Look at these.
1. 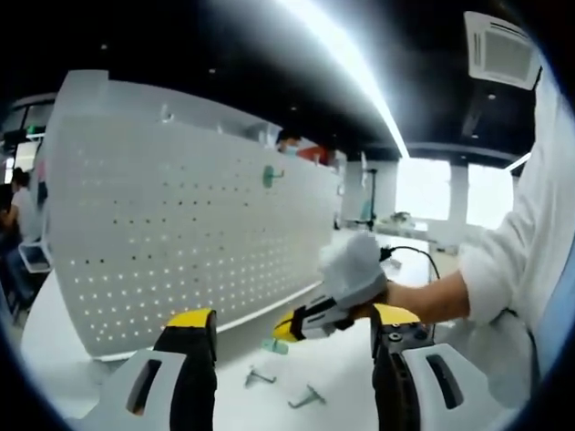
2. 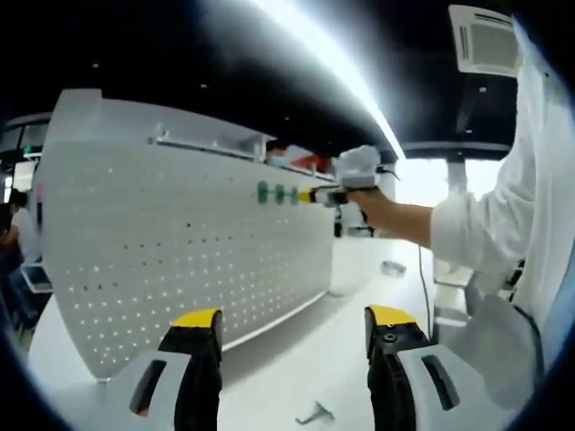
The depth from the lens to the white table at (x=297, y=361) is 11.3 in.
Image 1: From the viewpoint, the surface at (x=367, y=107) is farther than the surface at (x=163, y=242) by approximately 107.9 in.
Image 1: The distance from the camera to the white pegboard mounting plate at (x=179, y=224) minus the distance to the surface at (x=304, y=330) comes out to 2.0 in.
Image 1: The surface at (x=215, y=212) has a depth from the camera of 12.1 in.
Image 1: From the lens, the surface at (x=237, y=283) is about 14.0 in away.
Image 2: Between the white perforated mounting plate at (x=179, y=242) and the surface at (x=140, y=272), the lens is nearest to the surface at (x=140, y=272).
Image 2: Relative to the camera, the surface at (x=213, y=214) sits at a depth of 11.8 in.
